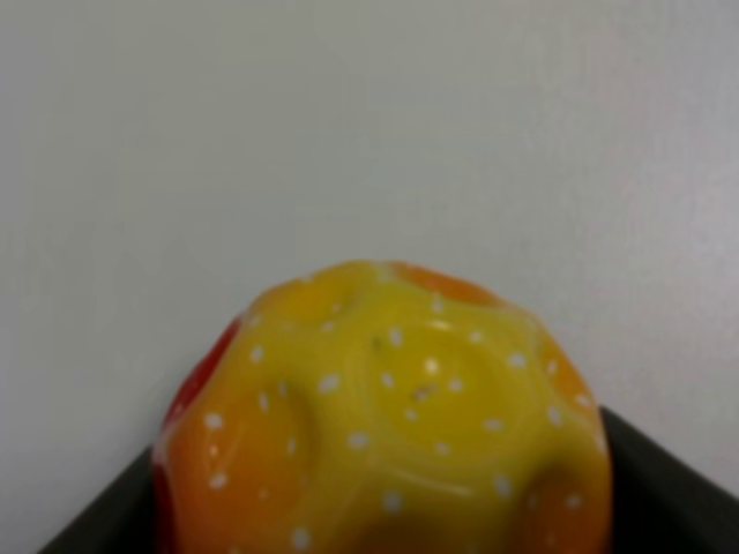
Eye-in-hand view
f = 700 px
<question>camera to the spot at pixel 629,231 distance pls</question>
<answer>140 mm.</answer>
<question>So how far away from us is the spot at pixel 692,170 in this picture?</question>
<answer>142 mm.</answer>
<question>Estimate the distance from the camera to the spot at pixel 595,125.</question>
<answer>145 mm.</answer>
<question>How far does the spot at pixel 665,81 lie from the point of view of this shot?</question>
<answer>146 mm.</answer>
